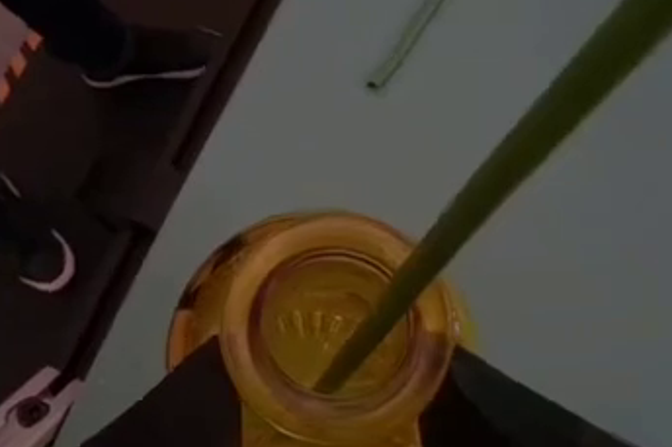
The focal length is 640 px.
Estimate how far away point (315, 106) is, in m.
0.250
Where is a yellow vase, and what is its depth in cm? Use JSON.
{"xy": [282, 291], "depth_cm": 9.7}
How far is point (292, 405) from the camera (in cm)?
9.0
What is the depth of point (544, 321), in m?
0.221
